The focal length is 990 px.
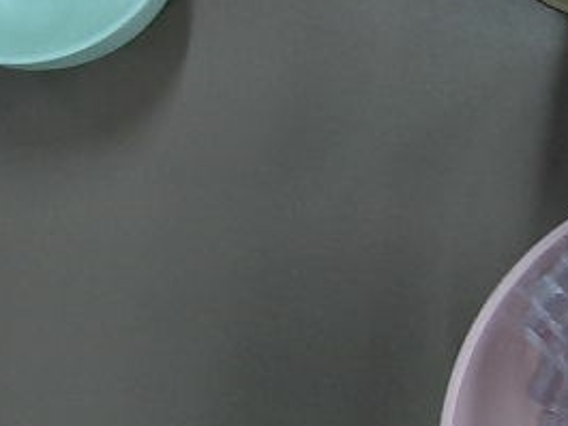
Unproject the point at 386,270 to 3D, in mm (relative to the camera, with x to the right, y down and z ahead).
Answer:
(45, 25, 428)

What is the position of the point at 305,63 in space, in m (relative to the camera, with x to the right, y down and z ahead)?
(0.010, -0.068, 0.448)

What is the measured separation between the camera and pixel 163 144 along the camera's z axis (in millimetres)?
452

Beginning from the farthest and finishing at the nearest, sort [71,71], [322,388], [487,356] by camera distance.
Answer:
[71,71], [322,388], [487,356]

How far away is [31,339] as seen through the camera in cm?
44.7

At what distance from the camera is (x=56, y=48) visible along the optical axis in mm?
449

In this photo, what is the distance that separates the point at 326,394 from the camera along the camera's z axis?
1.389 ft

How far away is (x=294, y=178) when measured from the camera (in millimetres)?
441

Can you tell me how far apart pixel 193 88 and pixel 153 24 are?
37mm

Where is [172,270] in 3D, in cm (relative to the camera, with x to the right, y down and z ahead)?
(-4.9, 2.6, 44.3)

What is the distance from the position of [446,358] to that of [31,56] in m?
0.21

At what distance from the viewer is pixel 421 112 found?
1.433 ft

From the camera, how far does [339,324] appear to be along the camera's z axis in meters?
0.43

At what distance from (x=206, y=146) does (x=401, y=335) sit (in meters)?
0.12

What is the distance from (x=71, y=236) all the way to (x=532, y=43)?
0.732 ft

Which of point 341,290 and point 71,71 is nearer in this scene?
point 341,290

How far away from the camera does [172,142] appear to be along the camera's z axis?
45.2 cm

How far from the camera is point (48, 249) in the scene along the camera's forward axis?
45.3 cm

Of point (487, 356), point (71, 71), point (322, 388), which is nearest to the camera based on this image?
point (487, 356)

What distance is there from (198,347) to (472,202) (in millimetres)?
135

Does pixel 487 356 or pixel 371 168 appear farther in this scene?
pixel 371 168

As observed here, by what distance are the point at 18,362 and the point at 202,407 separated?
8.5 centimetres
